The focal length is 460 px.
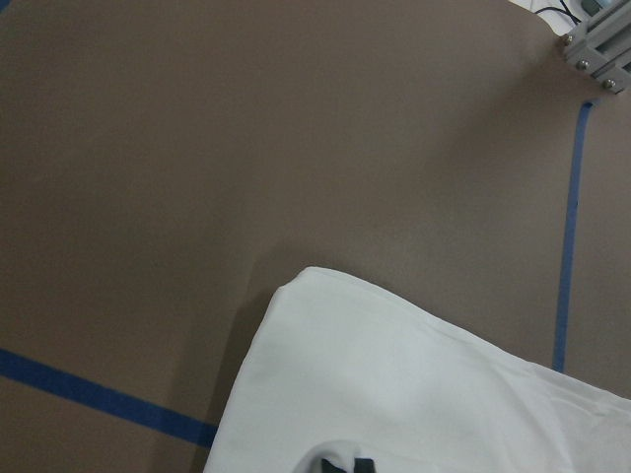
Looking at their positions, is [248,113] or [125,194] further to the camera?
[248,113]

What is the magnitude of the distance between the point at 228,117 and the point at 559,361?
269mm

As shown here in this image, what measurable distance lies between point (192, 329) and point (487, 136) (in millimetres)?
257

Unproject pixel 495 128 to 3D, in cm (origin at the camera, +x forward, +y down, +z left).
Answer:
(35.4, -8.5, -13.8)

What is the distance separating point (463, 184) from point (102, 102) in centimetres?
23.7

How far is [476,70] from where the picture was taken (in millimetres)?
367

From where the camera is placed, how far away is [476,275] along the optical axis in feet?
1.004

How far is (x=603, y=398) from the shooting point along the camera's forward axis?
31.4cm

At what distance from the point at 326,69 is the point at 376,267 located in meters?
0.140

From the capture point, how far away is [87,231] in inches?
8.94

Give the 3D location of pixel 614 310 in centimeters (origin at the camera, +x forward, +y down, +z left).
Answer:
(34.4, 5.4, -22.5)

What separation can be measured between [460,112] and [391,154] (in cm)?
7.8

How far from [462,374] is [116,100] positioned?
0.253 m

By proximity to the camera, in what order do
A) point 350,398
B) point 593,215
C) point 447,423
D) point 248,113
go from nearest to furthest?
point 350,398
point 447,423
point 248,113
point 593,215

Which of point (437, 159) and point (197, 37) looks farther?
point (437, 159)

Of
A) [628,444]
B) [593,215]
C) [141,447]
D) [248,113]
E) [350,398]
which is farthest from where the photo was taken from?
[593,215]

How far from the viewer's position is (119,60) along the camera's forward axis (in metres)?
0.260

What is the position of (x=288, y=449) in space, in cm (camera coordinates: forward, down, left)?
(22.3, 10.2, 1.3)

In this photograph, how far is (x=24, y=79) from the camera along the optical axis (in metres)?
0.237

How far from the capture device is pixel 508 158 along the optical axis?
0.349 meters

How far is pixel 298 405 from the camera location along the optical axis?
230 millimetres

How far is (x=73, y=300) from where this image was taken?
216mm

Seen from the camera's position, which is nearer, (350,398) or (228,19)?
(350,398)
